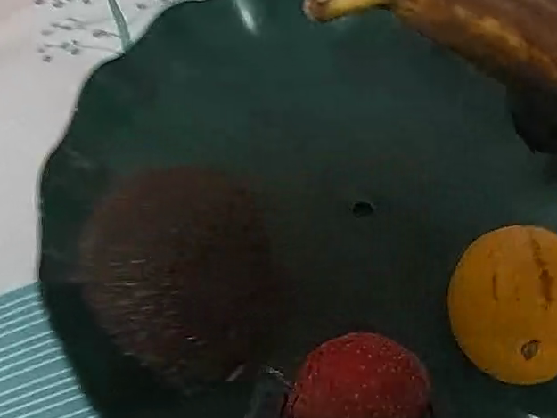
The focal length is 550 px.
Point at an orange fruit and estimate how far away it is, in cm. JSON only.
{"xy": [520, 290], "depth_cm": 16.6}
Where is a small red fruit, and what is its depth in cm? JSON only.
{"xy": [361, 390], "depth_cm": 10.7}
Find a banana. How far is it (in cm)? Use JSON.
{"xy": [500, 20], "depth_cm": 14.1}
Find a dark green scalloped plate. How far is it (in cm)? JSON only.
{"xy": [376, 152], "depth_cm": 22.5}
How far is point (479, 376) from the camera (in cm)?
19.9
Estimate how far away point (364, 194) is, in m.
0.218
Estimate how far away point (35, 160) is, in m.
0.210
